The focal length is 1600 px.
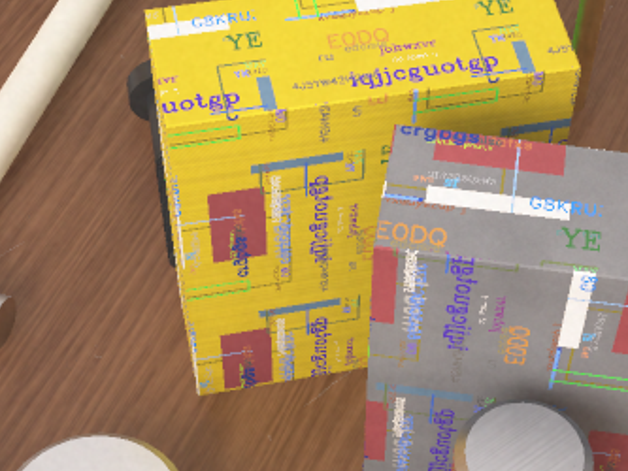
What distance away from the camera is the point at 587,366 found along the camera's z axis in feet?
2.011

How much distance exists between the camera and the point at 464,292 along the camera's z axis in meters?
0.587

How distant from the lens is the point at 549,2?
652 mm

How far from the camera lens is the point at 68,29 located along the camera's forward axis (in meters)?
0.883

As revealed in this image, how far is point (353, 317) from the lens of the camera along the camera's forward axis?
2.433ft

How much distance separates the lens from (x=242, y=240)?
0.678 metres

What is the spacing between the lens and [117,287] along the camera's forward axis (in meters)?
0.809
